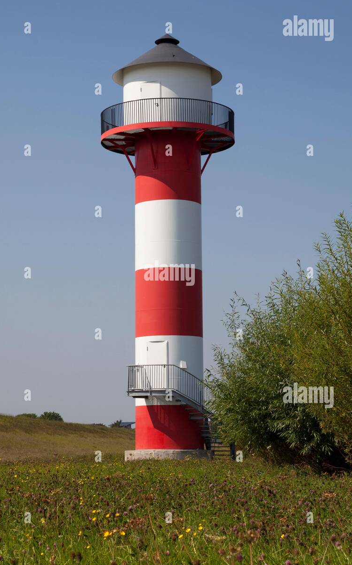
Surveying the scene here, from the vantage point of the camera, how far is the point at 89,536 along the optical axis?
34.9 feet

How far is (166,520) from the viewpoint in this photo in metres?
11.4

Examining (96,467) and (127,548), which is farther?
(96,467)

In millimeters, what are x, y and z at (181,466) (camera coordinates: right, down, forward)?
(170, 5761, 24600)

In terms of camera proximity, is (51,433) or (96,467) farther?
(51,433)

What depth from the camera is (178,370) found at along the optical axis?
33072 millimetres

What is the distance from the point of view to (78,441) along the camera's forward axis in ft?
188

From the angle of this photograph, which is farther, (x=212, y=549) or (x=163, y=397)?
(x=163, y=397)

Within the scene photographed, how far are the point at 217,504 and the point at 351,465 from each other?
11.3 metres

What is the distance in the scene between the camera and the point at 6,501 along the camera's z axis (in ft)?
46.3

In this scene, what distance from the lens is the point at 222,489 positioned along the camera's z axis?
15.2m

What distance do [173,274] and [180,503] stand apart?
20723 millimetres

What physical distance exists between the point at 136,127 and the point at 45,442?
26.7 meters

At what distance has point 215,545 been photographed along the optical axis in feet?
29.1

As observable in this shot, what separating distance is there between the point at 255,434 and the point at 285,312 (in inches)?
158

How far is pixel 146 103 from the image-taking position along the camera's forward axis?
114ft

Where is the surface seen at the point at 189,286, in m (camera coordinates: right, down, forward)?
(0.57, 0.17, 33.82)

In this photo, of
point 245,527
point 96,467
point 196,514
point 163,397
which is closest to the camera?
point 245,527

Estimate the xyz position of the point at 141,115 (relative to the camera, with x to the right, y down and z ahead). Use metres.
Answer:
(-1.50, -7.34, 34.74)

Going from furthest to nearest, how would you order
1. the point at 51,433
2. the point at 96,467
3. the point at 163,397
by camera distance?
the point at 51,433
the point at 163,397
the point at 96,467

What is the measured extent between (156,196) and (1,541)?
81.1 feet

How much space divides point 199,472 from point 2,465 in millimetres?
7795

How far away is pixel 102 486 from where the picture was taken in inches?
620
